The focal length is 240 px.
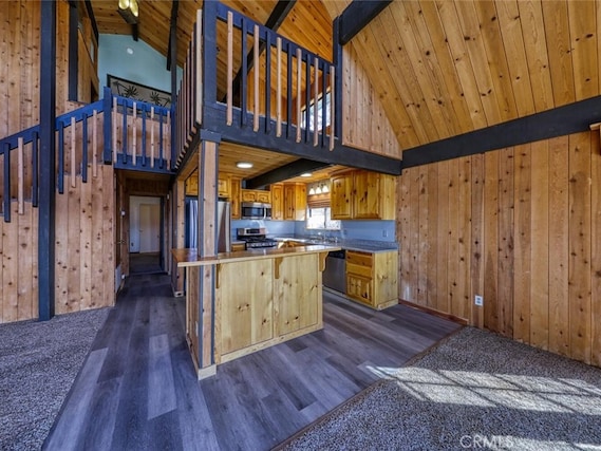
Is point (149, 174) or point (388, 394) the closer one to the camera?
point (388, 394)

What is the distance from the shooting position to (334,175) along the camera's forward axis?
4736 millimetres

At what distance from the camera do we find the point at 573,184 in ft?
8.33

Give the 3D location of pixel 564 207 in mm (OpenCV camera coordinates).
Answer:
(2636, -180, 2586)

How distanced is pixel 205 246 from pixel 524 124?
11.9 ft

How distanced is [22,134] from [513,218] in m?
6.20

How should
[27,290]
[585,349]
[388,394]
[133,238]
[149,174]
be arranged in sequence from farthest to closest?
[133,238] > [149,174] > [27,290] > [585,349] > [388,394]

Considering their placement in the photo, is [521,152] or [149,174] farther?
[149,174]

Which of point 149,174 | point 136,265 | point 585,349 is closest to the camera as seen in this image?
point 585,349

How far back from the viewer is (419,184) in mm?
3773

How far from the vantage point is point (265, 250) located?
2.72 metres

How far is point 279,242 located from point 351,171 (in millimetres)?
2298

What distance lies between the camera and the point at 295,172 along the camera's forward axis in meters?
3.84

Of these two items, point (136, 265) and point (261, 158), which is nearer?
point (261, 158)

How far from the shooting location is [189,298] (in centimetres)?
256

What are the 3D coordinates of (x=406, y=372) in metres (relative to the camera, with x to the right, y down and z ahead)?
(0.92, 1.30, 2.18)

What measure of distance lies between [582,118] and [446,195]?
4.45 ft

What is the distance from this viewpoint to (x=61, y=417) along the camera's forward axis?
1.50 m

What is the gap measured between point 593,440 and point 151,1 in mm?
8692

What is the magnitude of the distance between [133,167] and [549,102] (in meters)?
5.23

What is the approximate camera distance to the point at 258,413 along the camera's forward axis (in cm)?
166

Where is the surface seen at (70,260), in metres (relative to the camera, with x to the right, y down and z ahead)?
(-3.33, 0.50, 3.25)

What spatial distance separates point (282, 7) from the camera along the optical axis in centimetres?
347
